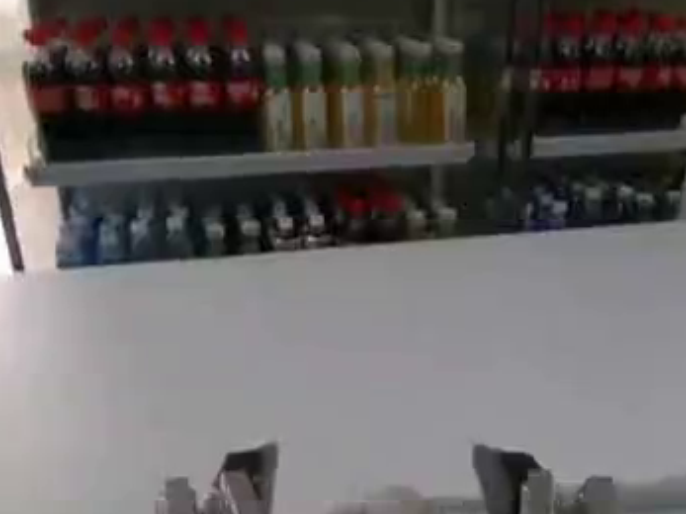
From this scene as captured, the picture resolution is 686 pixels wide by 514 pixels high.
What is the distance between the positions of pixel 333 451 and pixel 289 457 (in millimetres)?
23

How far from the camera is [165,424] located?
35.4cm

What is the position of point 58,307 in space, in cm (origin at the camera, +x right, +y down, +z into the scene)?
(-21.8, 3.9, 49.6)

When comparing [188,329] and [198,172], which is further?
[198,172]

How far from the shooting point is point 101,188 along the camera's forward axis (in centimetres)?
152.9

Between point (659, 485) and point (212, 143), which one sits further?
point (212, 143)

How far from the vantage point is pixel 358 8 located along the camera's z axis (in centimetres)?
162.3

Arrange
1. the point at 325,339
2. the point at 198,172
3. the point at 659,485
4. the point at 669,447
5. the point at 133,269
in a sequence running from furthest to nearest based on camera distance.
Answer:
the point at 198,172
the point at 133,269
the point at 325,339
the point at 669,447
the point at 659,485

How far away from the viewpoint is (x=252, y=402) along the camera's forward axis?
37.4cm

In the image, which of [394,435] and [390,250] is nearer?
[394,435]

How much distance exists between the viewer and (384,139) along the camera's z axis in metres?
1.370

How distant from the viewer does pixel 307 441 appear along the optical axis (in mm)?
337

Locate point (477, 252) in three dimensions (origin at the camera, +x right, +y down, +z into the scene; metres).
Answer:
(0.123, -0.004, 0.601)

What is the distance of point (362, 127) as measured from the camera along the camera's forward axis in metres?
1.357

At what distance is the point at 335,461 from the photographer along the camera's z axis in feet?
1.059

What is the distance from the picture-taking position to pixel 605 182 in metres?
1.571

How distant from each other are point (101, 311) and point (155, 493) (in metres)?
0.222

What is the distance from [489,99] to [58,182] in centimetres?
85.8

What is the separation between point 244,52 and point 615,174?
978 millimetres

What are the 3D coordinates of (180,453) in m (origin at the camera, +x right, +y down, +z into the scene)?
(-0.084, 0.102, 0.330)

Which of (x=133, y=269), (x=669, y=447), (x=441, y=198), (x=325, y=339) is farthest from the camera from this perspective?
(x=441, y=198)

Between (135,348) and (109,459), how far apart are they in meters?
0.119

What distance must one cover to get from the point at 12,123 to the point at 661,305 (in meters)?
1.459
